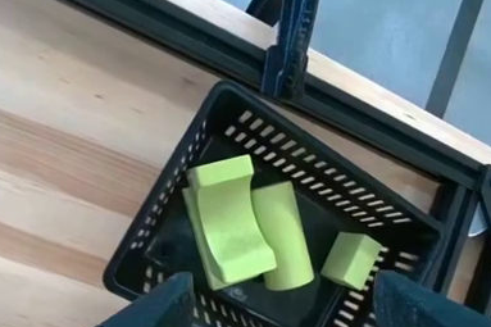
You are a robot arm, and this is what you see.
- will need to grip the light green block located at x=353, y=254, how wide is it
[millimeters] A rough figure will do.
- About 28mm
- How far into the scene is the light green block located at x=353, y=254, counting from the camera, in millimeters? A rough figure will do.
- About 253mm
